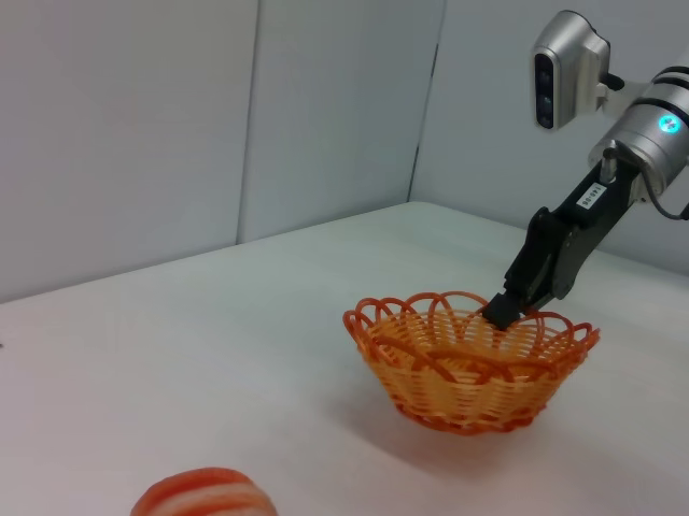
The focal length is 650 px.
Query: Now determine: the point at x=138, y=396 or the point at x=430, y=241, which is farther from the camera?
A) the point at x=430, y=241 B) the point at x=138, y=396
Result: A)
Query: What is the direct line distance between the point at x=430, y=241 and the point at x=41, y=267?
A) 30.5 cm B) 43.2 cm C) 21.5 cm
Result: B)
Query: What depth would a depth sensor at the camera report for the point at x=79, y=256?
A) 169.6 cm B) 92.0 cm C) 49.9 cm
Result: C)
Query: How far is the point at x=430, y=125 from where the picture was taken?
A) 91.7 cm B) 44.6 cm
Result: A)
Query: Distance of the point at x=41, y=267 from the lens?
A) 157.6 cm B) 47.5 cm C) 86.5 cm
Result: B)
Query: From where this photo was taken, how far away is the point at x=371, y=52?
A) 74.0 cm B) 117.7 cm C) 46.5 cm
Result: A)
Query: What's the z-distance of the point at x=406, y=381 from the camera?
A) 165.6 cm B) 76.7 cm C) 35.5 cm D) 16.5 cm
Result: C)
